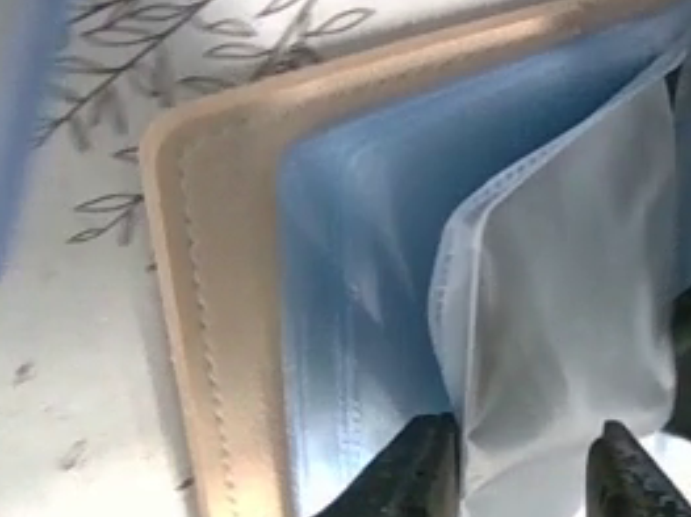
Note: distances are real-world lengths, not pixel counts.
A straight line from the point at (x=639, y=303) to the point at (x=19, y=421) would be eight centimetres long.
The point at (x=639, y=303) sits sixteen centimetres from the camera.
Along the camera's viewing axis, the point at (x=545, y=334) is sixteen centimetres out.
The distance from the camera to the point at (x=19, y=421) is fourteen centimetres.
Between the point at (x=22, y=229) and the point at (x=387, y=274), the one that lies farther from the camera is the point at (x=387, y=274).
